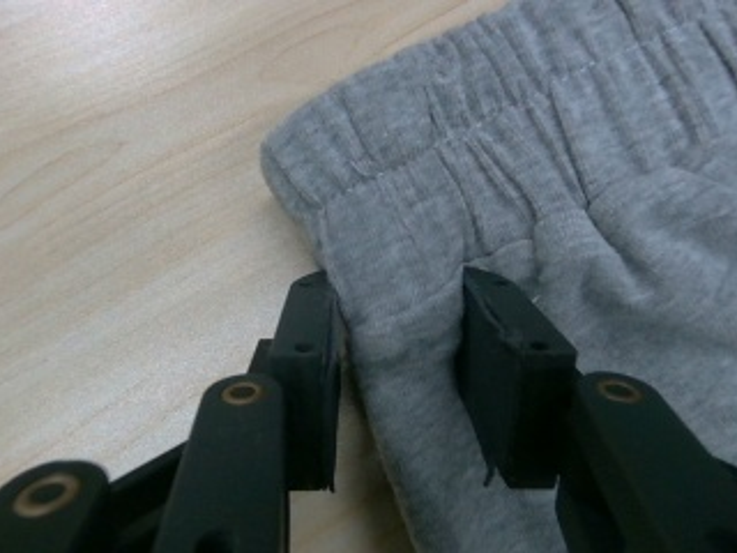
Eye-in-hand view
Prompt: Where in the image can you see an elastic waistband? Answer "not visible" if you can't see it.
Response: (588,104)

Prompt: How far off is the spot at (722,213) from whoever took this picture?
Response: Maybe 93 millimetres.

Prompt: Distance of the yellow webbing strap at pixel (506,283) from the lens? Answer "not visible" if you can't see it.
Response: not visible

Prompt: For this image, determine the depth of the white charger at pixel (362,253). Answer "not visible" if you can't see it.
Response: not visible

